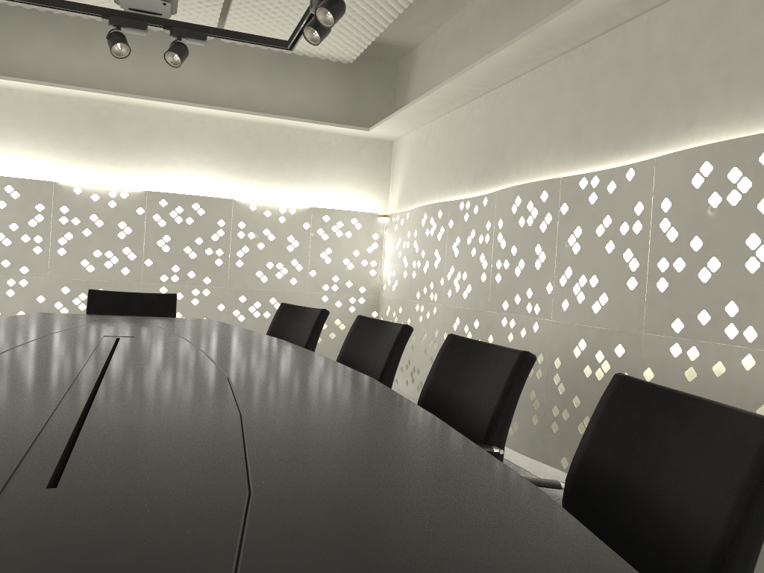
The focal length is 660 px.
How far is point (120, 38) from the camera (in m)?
3.129
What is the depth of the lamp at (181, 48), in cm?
329.4
